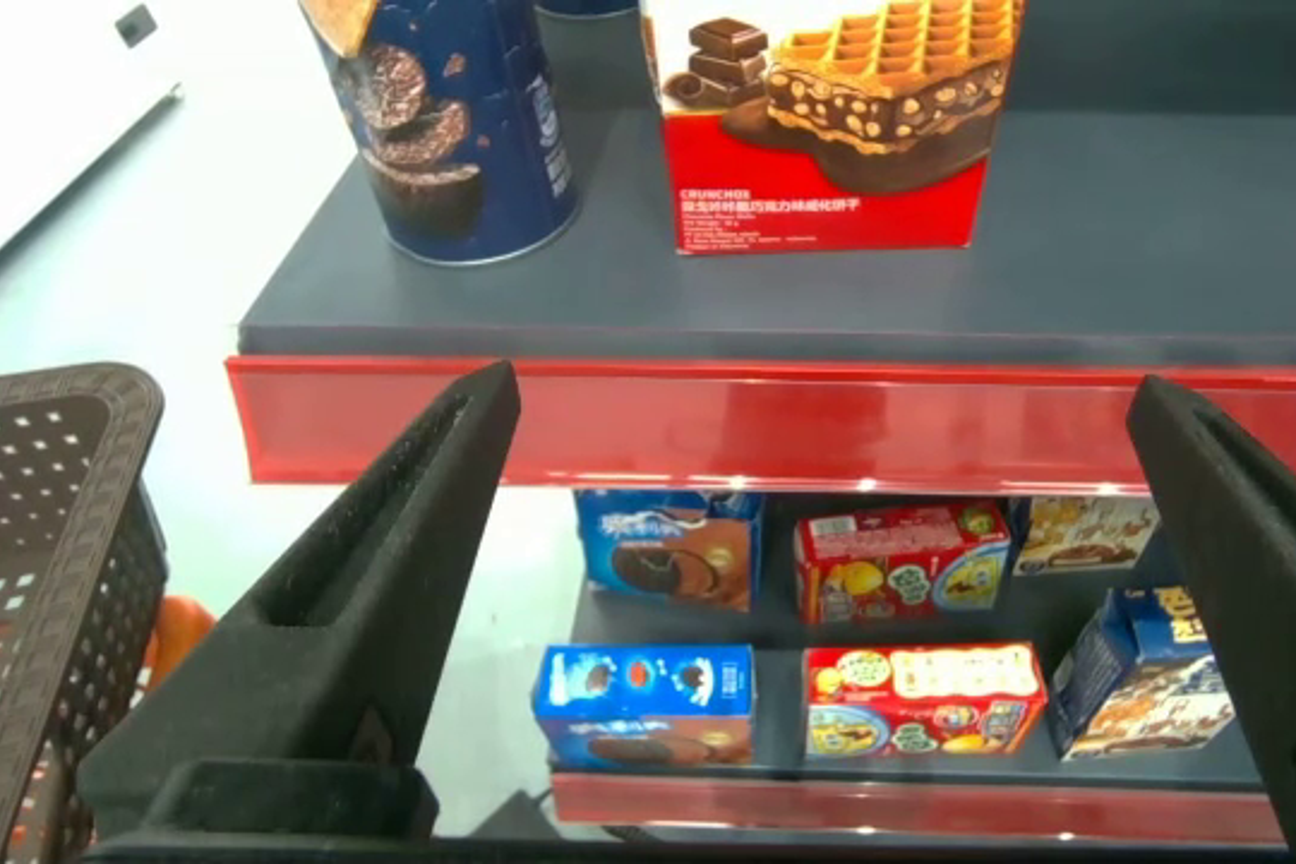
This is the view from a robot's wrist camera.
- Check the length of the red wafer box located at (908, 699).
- Roughly 149 millimetres.
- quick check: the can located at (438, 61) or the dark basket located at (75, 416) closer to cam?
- The can.
